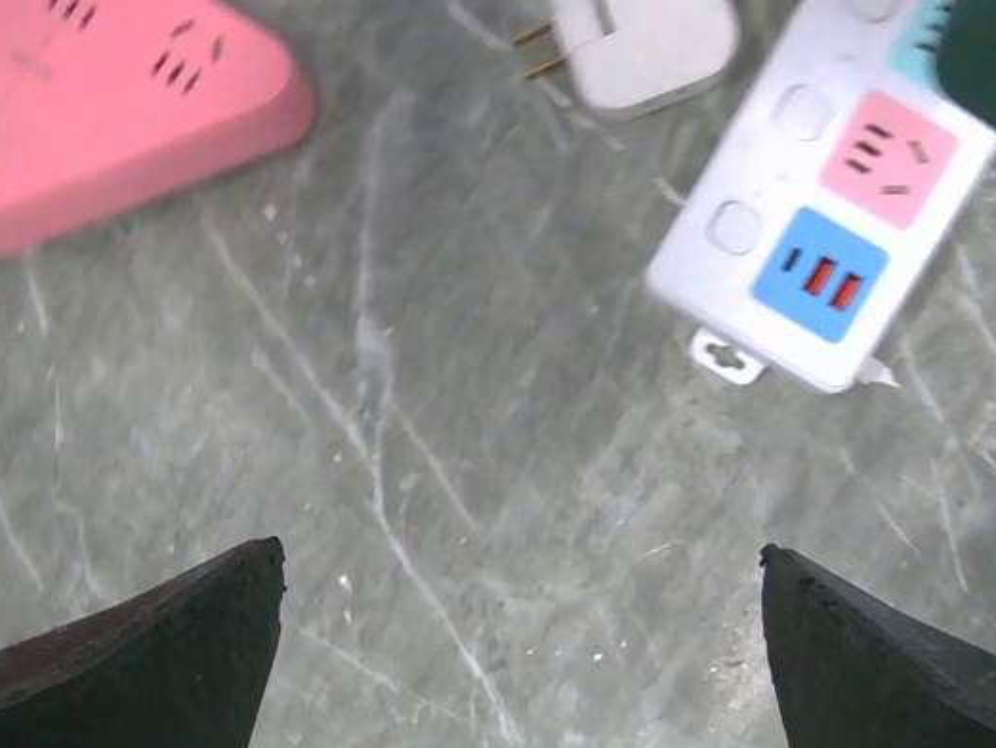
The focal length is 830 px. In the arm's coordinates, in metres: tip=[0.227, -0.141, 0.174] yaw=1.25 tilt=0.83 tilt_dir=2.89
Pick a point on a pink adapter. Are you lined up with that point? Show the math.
Pink adapter: at (86, 103)
Spot straight below the gripper: (568, 485)
Offset right in the image: about -0.160 m
Offset up in the image: about 0.128 m
Image right, in the arm's axes = (cos(yaw), sin(yaw)) = (cos(1.25), sin(1.25)) = (0.315, 0.949)
Image up, in the arm's axes = (-sin(yaw), cos(yaw)) = (-0.949, 0.315)
Move = offset right * image right + offset up * image up = -0.160 * (0.315, 0.949) + 0.128 * (-0.949, 0.315) = (-0.172, -0.112) m
New position = tip + move = (0.227, -0.141) + (-0.172, -0.112) = (0.055, -0.253) m
Distance to move = sqrt((-0.172)^2 + (-0.112)^2) = 0.205 m
Lined up (within 0.02 m)? 0.205 >= 0.02, so no
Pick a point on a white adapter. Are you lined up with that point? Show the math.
White adapter: at (647, 48)
Spot straight below the gripper: (568, 485)
Offset right in the image: about 0.026 m
Offset up in the image: about 0.152 m
Image right, in the arm's axes = (cos(yaw), sin(yaw)) = (cos(1.25), sin(1.25)) = (0.315, 0.949)
Image up, in the arm's axes = (-sin(yaw), cos(yaw)) = (-0.949, 0.315)
Move = offset right * image right + offset up * image up = 0.026 * (0.315, 0.949) + 0.152 * (-0.949, 0.315) = (-0.136, 0.073) m
New position = tip + move = (0.227, -0.141) + (-0.136, 0.073) = (0.091, -0.068) m
Distance to move = sqrt((-0.136)^2 + 0.073^2) = 0.154 m
Lined up (within 0.02 m)? 0.154 >= 0.02, so no
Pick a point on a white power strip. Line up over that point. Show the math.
White power strip: at (850, 161)
Spot straight below the gripper: (568, 485)
Offset right in the image: about 0.091 m
Offset up in the image: about 0.110 m
Image right, in the arm's axes = (cos(yaw), sin(yaw)) = (cos(1.25), sin(1.25)) = (0.315, 0.949)
Image up, in the arm's axes = (-sin(yaw), cos(yaw)) = (-0.949, 0.315)
Move = offset right * image right + offset up * image up = 0.091 * (0.315, 0.949) + 0.110 * (-0.949, 0.315) = (-0.076, 0.121) m
New position = tip + move = (0.227, -0.141) + (-0.076, 0.121) = (0.151, -0.020) m
Distance to move = sqrt((-0.076)^2 + 0.121^2) = 0.143 m
Lined up to begin with (within 0.02 m)? 0.143 >= 0.02, so no
